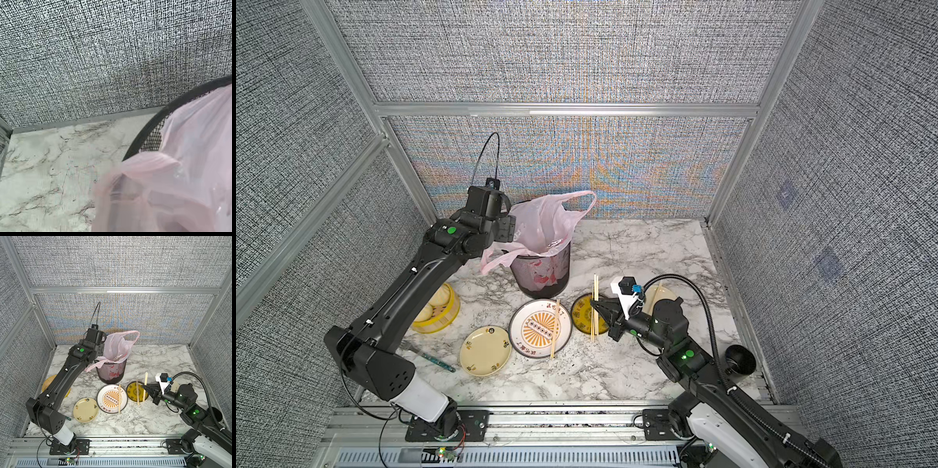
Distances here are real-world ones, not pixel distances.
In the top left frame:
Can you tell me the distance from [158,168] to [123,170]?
0.023 meters

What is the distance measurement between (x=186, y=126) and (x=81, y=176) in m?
0.345

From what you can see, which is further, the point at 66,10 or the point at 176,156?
the point at 66,10

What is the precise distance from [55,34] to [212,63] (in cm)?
30.9

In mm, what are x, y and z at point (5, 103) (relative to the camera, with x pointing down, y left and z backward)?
(-25, 277, -552)

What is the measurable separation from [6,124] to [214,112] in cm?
56.9

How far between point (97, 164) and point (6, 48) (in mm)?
280

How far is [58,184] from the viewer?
0.455m

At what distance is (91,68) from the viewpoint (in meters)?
0.481

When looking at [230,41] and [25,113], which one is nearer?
[230,41]

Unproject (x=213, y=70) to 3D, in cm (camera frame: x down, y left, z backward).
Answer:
(-8.2, -19.8, -48.4)

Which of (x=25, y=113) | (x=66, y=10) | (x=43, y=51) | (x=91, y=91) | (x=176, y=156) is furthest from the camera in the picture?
(x=25, y=113)

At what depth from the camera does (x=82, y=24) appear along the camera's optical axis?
41.4cm

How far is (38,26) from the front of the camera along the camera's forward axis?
416 millimetres

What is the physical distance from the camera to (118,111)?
55.3 cm

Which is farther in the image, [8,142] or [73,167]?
[8,142]

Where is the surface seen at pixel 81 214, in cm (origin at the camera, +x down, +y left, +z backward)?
(18.2, 6.8, -40.9)

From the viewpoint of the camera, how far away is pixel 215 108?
0.520 ft

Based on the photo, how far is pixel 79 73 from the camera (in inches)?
19.27

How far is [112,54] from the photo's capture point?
459 millimetres

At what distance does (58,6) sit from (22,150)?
31.2 centimetres

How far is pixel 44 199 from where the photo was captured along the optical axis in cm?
44.2

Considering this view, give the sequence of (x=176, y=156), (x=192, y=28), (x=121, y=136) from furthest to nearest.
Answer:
(x=121, y=136) > (x=192, y=28) > (x=176, y=156)
